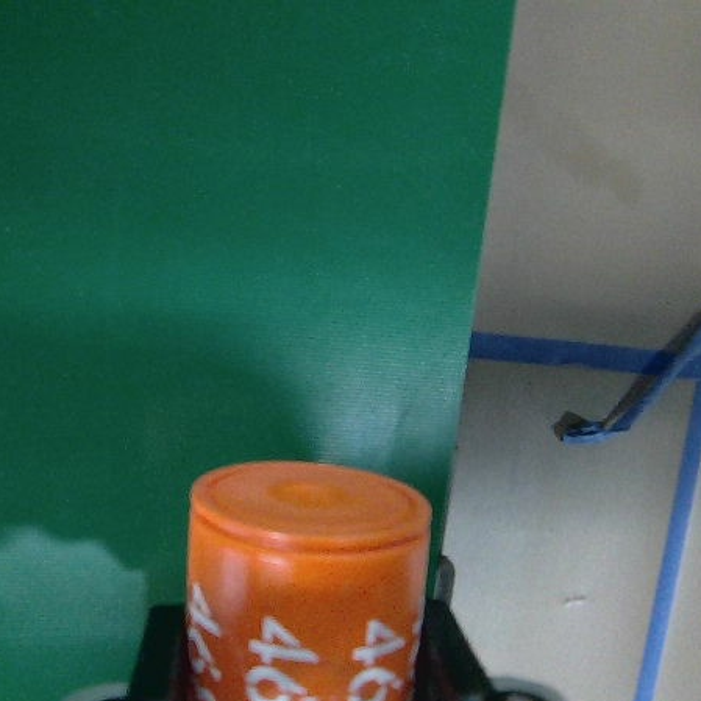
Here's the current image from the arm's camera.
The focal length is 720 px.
Q1. The gripper tips — how far from the orange cylinder at pixel <308, 553> (cm)?
A1. 4.5 cm

